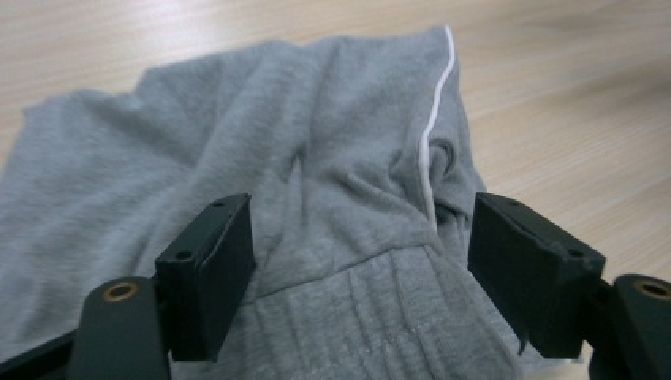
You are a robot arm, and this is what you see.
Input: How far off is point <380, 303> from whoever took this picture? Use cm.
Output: 9.3 cm or so.
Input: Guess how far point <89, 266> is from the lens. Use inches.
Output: Maybe 4.1 in.
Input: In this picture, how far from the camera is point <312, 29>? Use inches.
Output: Its depth is about 9.4 in.
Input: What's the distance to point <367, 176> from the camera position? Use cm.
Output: Close to 13.0 cm.
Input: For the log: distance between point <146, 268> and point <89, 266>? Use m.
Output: 0.018 m or so.
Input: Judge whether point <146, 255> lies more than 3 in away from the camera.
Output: Yes
